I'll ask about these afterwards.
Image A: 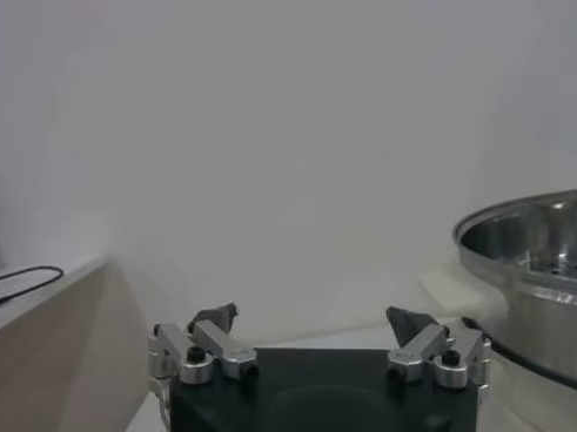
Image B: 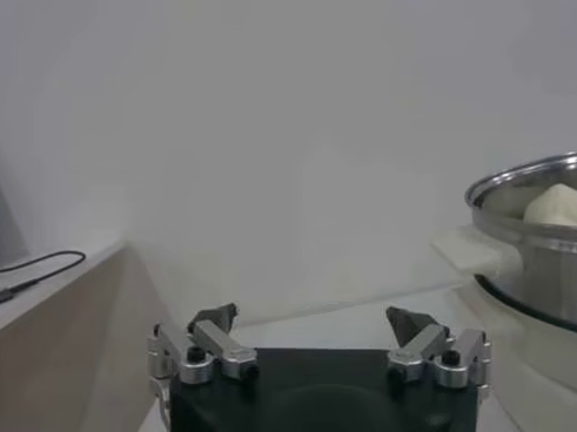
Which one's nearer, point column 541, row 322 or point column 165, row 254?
Point column 541, row 322
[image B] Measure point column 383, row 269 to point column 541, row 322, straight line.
38.1 cm
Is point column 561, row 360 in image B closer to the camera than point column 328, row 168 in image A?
Yep
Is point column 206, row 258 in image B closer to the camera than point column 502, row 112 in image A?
Nope
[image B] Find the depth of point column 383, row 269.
65.5 cm
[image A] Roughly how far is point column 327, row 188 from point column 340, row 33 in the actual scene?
23.9 cm
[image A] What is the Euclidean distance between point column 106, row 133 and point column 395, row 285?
54.4 cm
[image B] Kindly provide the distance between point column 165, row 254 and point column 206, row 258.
7.5 cm
